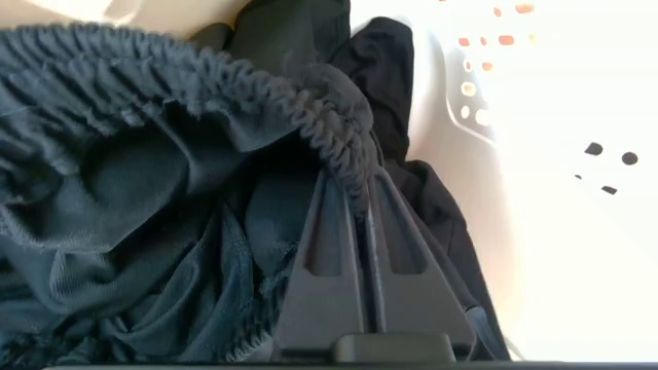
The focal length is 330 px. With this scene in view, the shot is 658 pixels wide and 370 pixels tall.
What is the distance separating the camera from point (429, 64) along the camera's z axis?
1.413 ft

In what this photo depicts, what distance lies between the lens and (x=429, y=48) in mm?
425

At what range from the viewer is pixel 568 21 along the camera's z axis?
26.9 cm

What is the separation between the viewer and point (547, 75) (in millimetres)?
306

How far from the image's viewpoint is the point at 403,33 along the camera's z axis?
1.357 ft

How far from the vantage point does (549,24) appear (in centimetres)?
28.3

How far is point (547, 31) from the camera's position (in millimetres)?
288
